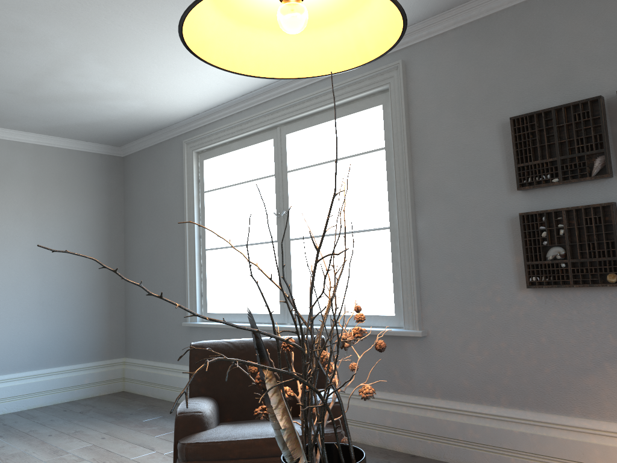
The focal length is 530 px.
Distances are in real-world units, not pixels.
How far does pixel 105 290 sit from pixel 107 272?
20 centimetres

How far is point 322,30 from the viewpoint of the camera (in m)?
1.38

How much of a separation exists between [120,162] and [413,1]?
164 inches

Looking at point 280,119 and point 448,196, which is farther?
point 280,119

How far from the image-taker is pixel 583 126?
2.74 meters

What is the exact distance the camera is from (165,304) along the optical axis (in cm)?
548

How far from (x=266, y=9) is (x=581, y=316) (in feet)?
7.64

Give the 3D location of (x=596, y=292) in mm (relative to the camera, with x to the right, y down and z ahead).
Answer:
(1472, 330, 2728)

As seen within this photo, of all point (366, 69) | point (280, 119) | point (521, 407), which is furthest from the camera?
point (280, 119)

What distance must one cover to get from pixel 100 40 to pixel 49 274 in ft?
9.65

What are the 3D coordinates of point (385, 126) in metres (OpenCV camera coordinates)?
(0.54, -0.71, 3.72)

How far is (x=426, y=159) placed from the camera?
3.45 m

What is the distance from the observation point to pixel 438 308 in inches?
131

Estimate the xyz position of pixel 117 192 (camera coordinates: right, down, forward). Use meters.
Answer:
(-2.19, -0.41, 6.13)

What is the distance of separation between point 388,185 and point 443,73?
2.65 ft

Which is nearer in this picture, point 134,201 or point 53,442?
point 53,442

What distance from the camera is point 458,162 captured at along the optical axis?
3.29 metres

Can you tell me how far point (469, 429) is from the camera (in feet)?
10.2

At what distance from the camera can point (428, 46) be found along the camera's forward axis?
347 centimetres

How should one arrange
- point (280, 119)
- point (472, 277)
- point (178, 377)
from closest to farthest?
1. point (472, 277)
2. point (280, 119)
3. point (178, 377)

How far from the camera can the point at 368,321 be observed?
12.3ft

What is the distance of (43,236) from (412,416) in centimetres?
413
